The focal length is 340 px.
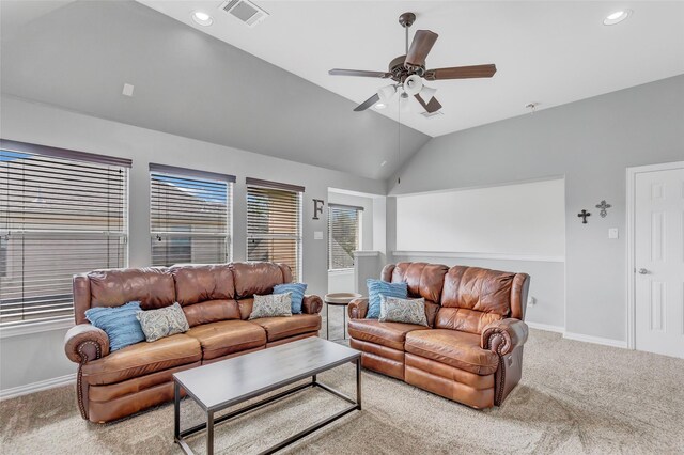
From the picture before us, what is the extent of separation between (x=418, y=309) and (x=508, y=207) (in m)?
3.52

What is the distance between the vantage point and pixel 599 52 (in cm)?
335

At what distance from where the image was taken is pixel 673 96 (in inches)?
152

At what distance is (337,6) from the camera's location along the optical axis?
2.65 meters

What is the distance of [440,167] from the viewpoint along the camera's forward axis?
6027mm

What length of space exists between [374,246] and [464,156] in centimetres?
252

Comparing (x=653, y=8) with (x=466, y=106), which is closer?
(x=653, y=8)

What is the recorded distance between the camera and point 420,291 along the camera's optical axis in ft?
12.3

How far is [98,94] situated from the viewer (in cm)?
315

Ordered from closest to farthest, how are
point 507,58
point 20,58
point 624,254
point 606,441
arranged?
point 606,441 → point 20,58 → point 507,58 → point 624,254

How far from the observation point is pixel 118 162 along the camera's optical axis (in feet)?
11.3

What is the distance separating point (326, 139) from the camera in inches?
199

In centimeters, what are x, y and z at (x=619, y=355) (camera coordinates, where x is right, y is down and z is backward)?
(320, 148, -389)

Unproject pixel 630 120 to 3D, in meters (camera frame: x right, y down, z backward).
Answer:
(3.55, -1.32, -4.15)

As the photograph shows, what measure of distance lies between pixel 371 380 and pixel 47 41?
12.9 ft

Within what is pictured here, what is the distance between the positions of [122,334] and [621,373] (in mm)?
4653

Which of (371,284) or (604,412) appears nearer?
(604,412)

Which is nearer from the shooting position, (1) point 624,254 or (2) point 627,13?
(2) point 627,13

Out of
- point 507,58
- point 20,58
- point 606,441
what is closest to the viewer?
point 606,441

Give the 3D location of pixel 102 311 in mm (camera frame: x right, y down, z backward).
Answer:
(-1972, 690, -2770)

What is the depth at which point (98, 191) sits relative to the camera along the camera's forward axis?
134 inches

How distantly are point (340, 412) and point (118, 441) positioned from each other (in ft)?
4.88

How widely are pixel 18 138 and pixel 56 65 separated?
2.34ft
